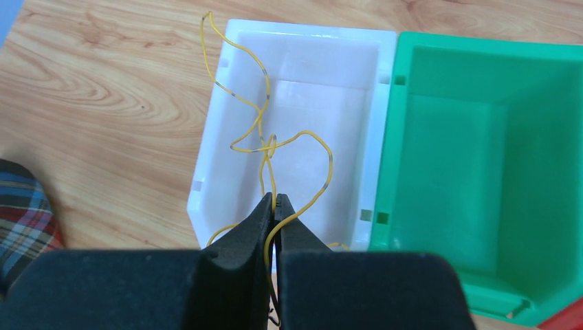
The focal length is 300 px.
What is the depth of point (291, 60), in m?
0.238
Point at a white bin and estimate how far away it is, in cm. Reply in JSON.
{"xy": [328, 63], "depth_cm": 23.4}
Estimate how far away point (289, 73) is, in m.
0.264
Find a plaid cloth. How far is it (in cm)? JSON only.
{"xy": [29, 230], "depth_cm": 26.6}
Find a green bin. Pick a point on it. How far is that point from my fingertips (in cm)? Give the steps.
Where the fingertips would meet: at (276, 202), depth: about 14.9 cm
Green bin: at (478, 204), depth: about 24.3 cm
Ahead = object depth - fingertip depth = 24.3 - 14.9 = 9.4 cm
Right of the fingertips: about 16.4 cm
Down from the fingertips: about 1.5 cm
Straight-line distance = sqrt(ahead^2 + right^2 + down^2) = sqrt(9.4^2 + 16.4^2 + 1.5^2) = 19.0 cm
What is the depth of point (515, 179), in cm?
22.6
